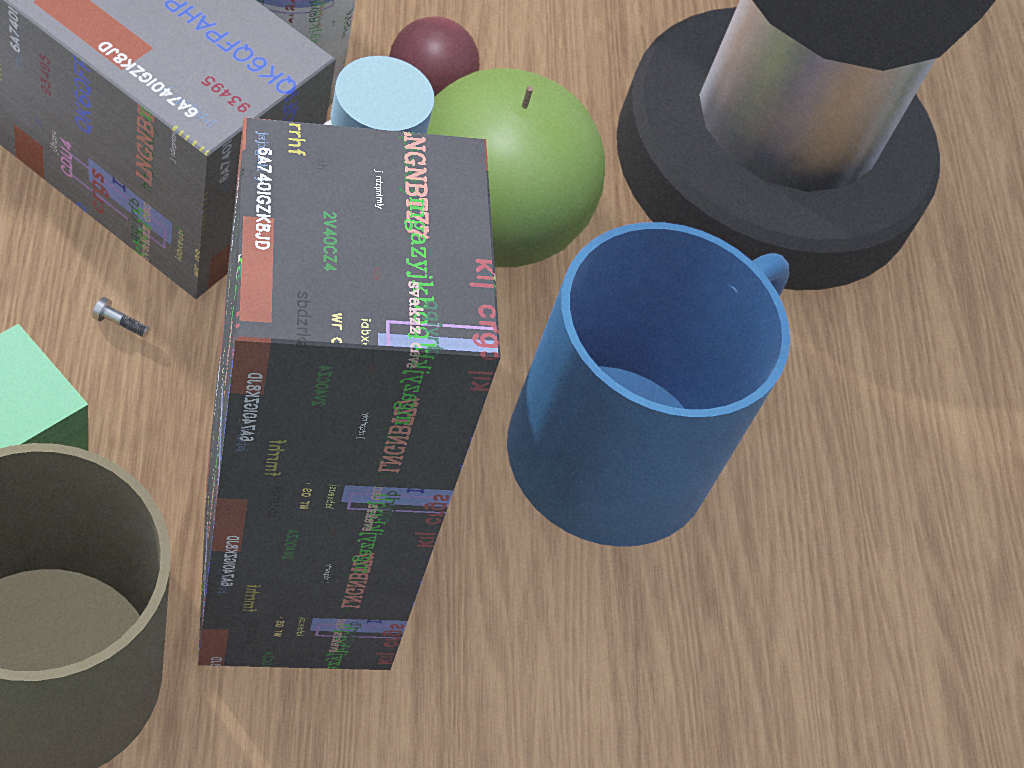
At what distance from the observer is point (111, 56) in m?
0.605

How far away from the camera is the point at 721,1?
32.27 inches

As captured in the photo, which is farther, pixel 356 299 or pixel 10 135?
pixel 10 135

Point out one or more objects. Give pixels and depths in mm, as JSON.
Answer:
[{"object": "mug", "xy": [663, 349], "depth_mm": 663}, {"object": "box", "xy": [342, 387], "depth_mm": 435}]

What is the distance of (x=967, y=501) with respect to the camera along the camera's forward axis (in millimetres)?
685

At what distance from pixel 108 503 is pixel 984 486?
360mm

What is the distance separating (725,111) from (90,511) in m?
0.319

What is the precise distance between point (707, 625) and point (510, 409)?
11.5 cm

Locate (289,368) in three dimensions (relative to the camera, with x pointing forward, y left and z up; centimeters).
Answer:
(42.6, 5.7, 0.4)

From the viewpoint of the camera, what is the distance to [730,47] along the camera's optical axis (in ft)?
2.277

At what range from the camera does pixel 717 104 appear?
70.9 cm

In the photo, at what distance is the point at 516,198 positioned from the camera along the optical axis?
64.6 cm

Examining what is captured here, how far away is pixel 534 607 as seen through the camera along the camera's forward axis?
0.619 m

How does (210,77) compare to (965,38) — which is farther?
(965,38)

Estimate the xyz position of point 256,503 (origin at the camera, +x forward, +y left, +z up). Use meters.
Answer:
(0.485, 0.074, -0.035)

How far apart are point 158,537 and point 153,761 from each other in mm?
94

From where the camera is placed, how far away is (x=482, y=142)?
1.527ft

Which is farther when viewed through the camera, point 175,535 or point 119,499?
point 175,535
